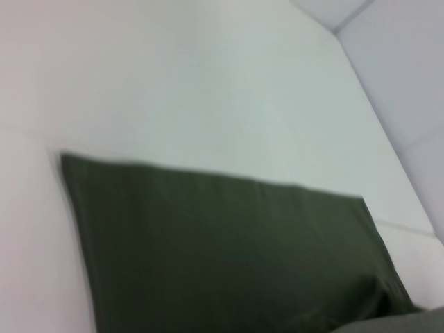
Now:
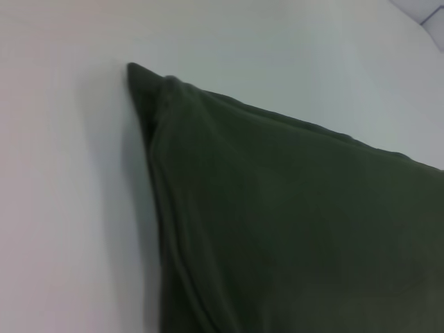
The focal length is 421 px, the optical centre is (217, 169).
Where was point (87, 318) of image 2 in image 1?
out of view
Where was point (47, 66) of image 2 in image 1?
out of view
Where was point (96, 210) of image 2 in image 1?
[43, 296]
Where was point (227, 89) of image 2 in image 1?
[152, 158]
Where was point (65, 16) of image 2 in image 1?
[11, 116]
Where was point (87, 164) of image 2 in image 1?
[34, 257]
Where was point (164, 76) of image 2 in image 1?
[97, 159]
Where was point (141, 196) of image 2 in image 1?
[78, 277]
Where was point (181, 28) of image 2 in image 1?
[113, 104]
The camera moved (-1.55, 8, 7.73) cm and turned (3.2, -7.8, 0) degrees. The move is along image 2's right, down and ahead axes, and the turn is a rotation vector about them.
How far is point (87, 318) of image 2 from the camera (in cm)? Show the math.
Same point in image 1: out of view, so can't triangulate
Depth ~ 18.2 cm
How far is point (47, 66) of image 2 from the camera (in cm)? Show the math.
Same point in image 1: out of view, so can't triangulate
Depth ~ 25.1 cm
